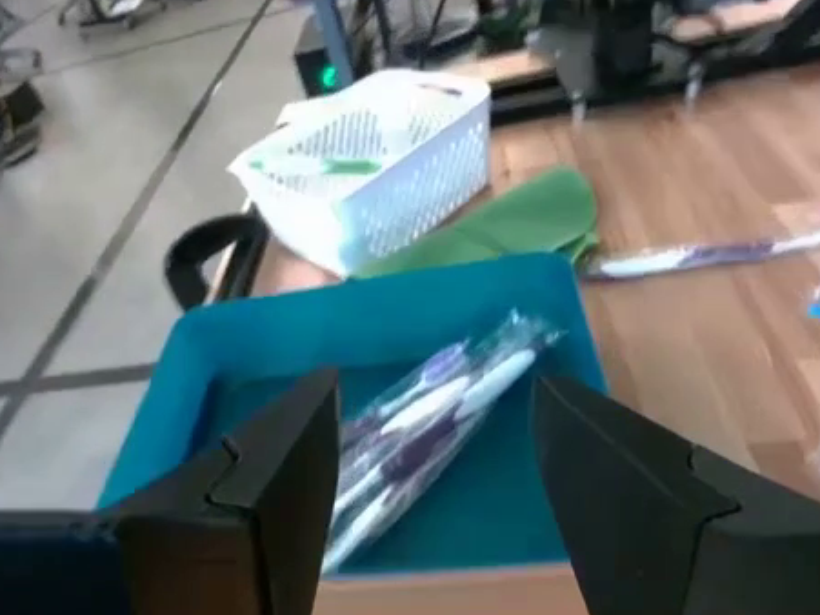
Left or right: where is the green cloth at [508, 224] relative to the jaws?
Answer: Pretty sure it's right.
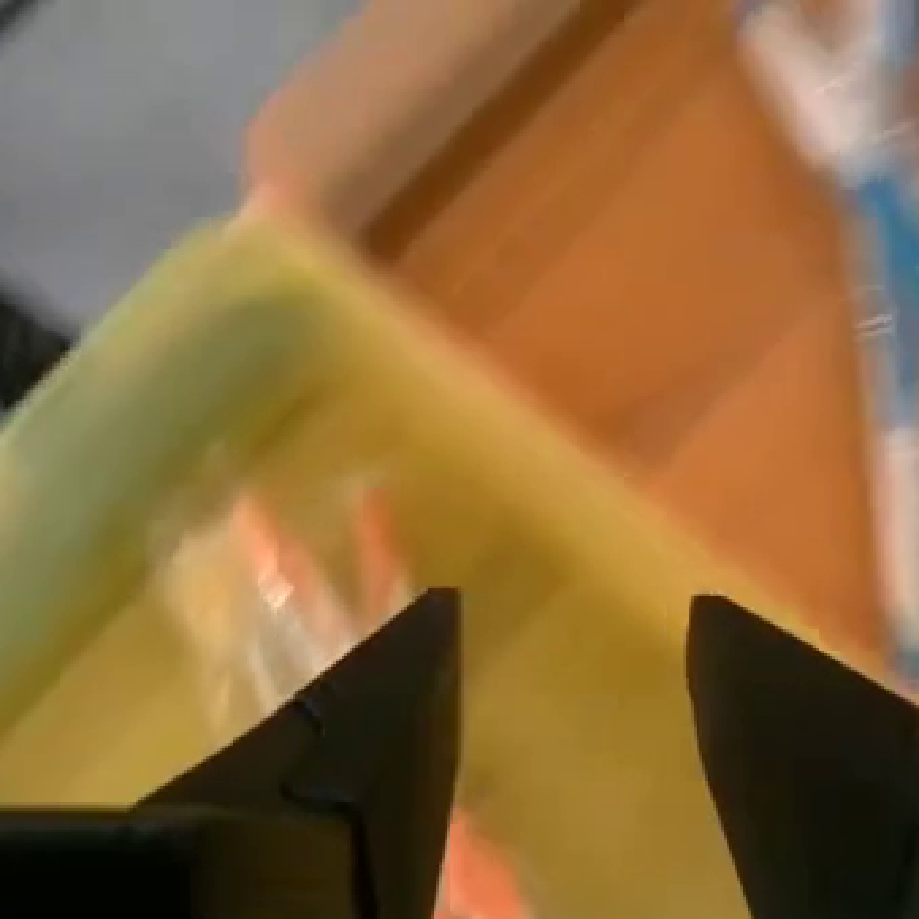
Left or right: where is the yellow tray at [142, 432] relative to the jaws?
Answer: Pretty sure it's left.
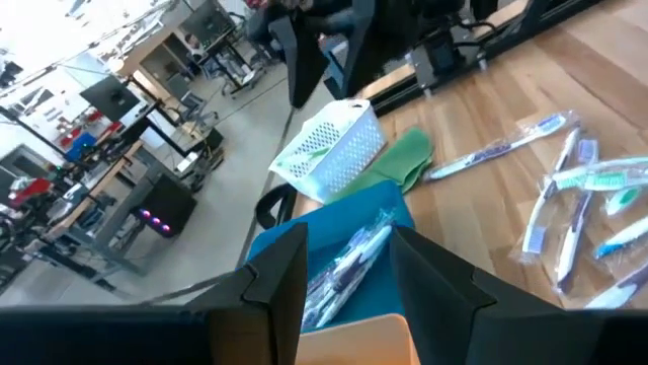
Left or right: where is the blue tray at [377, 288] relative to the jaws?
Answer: Pretty sure it's right.
